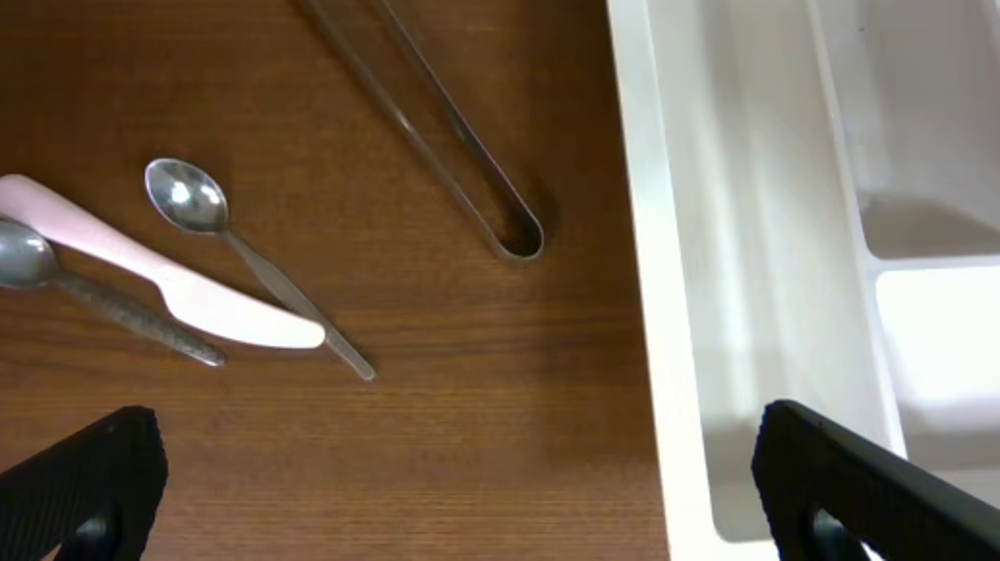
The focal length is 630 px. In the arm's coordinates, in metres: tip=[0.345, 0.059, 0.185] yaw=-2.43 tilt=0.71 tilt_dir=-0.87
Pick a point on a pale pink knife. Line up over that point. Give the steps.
Pale pink knife: pixel (205, 304)
Where the gripper would land: (456, 398)
Gap right in the picture: about -0.114 m
Gap up in the picture: about 0.040 m
Picture right, in the arm's axes = (cos(yaw), sin(yaw)) = (cos(-2.43), sin(-2.43)) = (-0.757, -0.653)
Picture up, in the arm's axes = (-sin(yaw), cos(yaw)) = (0.653, -0.757)
Move = gap right * picture right + gap up * picture up = -0.114 * (-0.757, -0.653) + 0.040 * (0.653, -0.757) = (0.112, 0.044) m
Target = tip + move = (0.345, 0.059) + (0.112, 0.044) = (0.457, 0.103) m
Distance to move = sqrt(0.112^2 + 0.044^2) = 0.120 m
Lined up to begin with (within 0.02 m)? 0.120 >= 0.02, so no
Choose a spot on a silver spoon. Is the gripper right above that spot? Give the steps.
Silver spoon: pixel (184, 192)
Where the gripper would land: (456, 398)
Gap right in the picture: about -0.123 m
Gap up in the picture: about 0.089 m
Picture right, in the arm's axes = (cos(yaw), sin(yaw)) = (cos(-2.43), sin(-2.43)) = (-0.757, -0.653)
Picture up, in the arm's axes = (-sin(yaw), cos(yaw)) = (0.653, -0.757)
Move = gap right * picture right + gap up * picture up = -0.123 * (-0.757, -0.653) + 0.089 * (0.653, -0.757) = (0.151, 0.013) m
Target = tip + move = (0.345, 0.059) + (0.151, 0.013) = (0.496, 0.072) m
Distance to move = sqrt(0.151^2 + 0.013^2) = 0.152 m
Lined up (within 0.02 m)? 0.152 >= 0.02, so no
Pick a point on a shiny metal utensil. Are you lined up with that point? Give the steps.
Shiny metal utensil: pixel (521, 250)
Where the gripper would land: (456, 398)
Gap right in the picture: about 0.030 m
Gap up in the picture: about 0.067 m
Picture right, in the arm's axes = (cos(yaw), sin(yaw)) = (cos(-2.43), sin(-2.43)) = (-0.757, -0.653)
Picture up, in the arm's axes = (-sin(yaw), cos(yaw)) = (0.653, -0.757)
Move = gap right * picture right + gap up * picture up = 0.030 * (-0.757, -0.653) + 0.067 * (0.653, -0.757) = (0.021, -0.070) m
Target = tip + move = (0.345, 0.059) + (0.021, -0.070) = (0.366, -0.011) m
Distance to move = sqrt(0.021^2 + (-0.070)^2) = 0.073 m
Lined up (within 0.02 m)? 0.073 >= 0.02, so no
